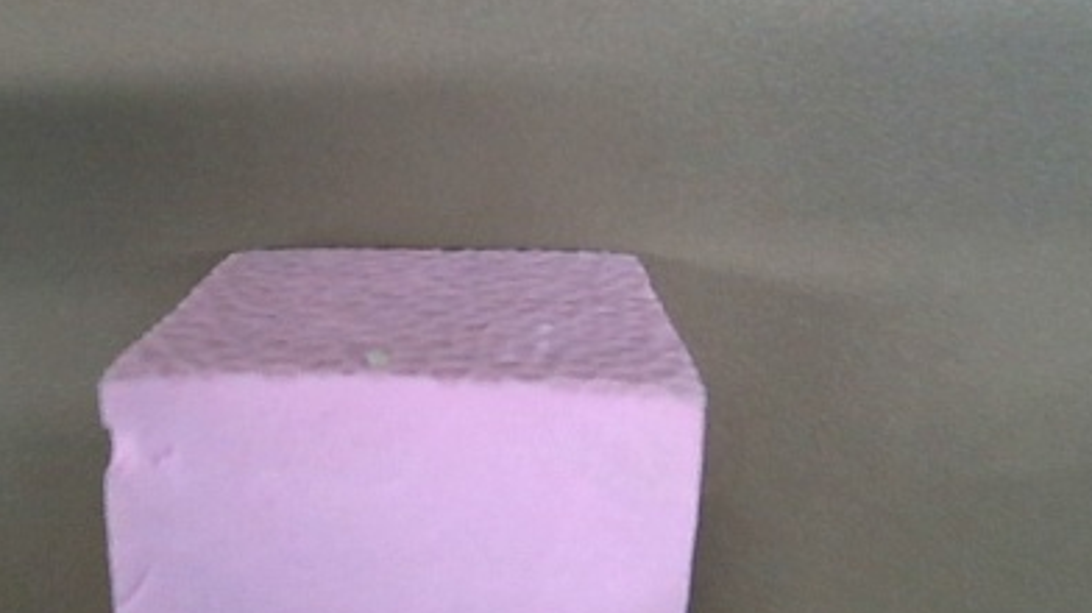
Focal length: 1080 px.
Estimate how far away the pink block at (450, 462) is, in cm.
10.1
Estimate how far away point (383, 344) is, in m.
0.111
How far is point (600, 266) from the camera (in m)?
0.153
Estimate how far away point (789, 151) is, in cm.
15.7
